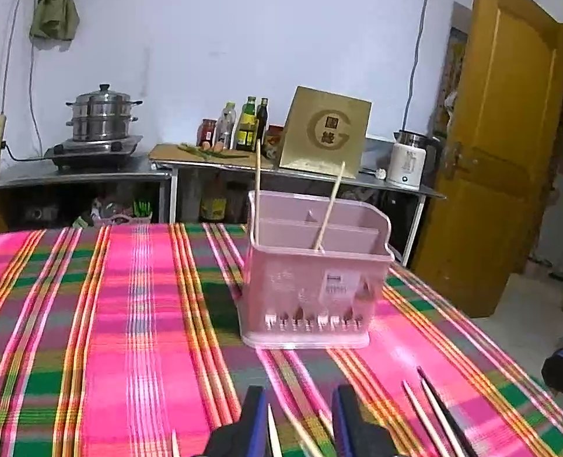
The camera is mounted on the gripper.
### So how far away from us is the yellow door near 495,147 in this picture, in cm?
About 154.4cm

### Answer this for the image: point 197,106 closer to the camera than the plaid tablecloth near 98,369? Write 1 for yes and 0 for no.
0

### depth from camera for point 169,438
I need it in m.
About 0.228m

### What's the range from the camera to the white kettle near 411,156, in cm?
About 136.9cm

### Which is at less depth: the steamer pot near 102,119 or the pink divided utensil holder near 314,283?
The pink divided utensil holder

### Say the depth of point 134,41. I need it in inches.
About 54.0in

